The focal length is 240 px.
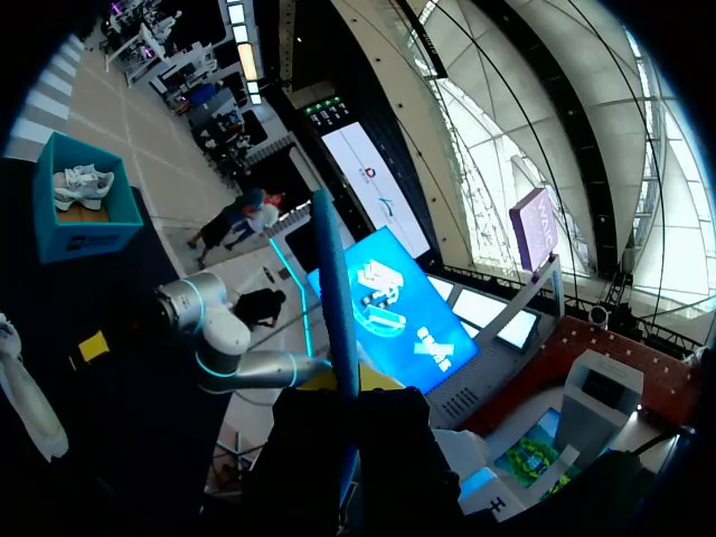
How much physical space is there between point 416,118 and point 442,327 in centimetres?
553.0

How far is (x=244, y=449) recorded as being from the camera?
4.271 feet

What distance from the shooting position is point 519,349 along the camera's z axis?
7.050 ft

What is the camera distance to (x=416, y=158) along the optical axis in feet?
17.559

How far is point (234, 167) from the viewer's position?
5710mm

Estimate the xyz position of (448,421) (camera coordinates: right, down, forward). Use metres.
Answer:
(1.004, 1.601, 2.077)

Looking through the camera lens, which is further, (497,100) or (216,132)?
(216,132)

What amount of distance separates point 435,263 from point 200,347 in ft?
21.588

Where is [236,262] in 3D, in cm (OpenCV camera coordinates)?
(-211.3, -21.0, 382.8)

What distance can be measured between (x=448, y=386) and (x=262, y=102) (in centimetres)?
807.9

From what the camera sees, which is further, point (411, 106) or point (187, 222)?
point (411, 106)

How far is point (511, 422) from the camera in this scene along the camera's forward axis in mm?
1505

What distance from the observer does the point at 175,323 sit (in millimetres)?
308

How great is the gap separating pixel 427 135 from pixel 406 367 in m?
5.678

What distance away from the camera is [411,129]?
4.968 metres

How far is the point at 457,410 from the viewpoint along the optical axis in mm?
2132

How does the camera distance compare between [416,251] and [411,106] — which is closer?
[411,106]

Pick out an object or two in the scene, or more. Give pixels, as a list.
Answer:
- insole [332,291]
